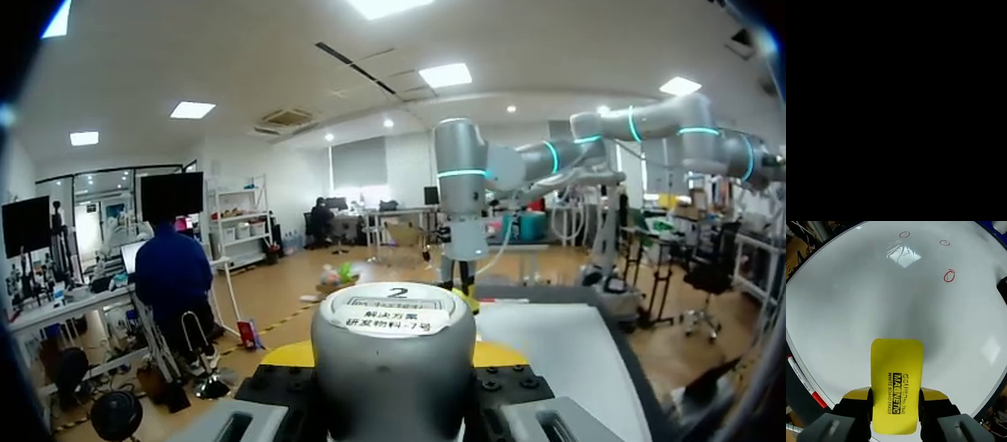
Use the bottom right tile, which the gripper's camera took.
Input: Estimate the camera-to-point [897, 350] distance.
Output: Looks like 96 millimetres.
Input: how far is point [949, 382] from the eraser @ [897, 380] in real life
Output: About 133 millimetres, straight-line.
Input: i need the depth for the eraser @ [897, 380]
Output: Its depth is about 89 millimetres.
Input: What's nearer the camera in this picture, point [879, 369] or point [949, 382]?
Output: Pretty sure it's point [879, 369].
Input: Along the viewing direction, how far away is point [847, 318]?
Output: That's 181 millimetres.
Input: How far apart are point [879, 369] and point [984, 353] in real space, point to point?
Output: Estimated: 212 millimetres.
